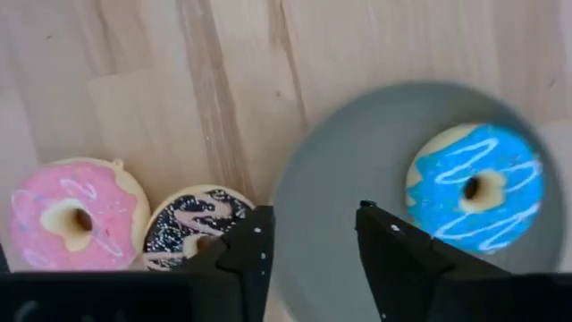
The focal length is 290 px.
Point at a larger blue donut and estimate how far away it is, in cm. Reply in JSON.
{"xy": [473, 182], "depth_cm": 19.2}
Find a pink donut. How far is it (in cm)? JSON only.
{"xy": [66, 215], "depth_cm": 18.0}
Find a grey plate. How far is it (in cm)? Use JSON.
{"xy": [358, 179], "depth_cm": 20.3}
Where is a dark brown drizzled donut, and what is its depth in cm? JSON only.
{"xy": [193, 223], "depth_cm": 17.8}
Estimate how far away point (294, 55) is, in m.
0.20
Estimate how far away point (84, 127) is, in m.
0.20
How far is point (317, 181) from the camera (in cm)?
20.0
